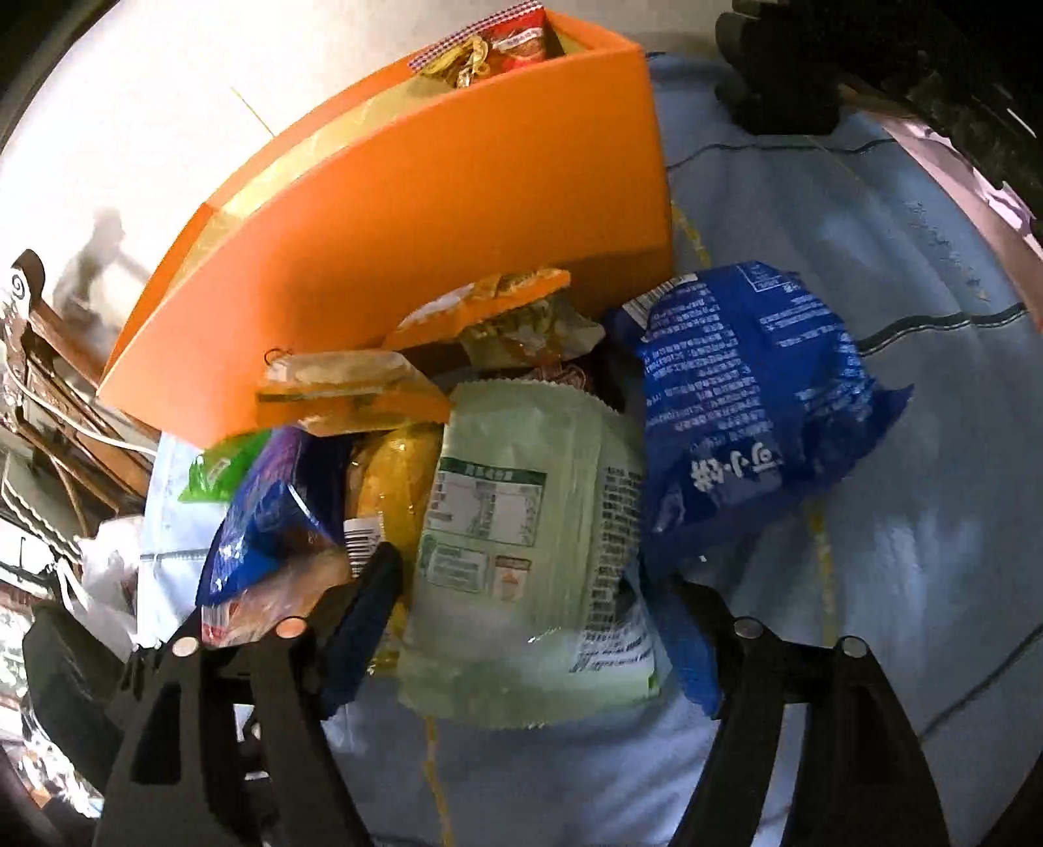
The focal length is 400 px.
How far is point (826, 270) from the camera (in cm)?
14.1
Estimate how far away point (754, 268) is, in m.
0.118
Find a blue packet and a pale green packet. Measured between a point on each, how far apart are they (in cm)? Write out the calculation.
Blue packet: pixel (762, 401), depth ≈ 10.0 cm
Pale green packet: pixel (515, 636), depth ≈ 10.0 cm
Gap in the image plane ≈ 9.5 cm
Depth gap = 10.0 - 10.0 = 0.0 cm
Distance = sqrt(gap in the image plane^2 + depth gap^2) = sqrt(9.5^2 + 0.0^2) = 9.5 cm
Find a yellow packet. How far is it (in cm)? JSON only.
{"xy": [352, 389], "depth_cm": 10.8}
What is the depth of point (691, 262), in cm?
16.6
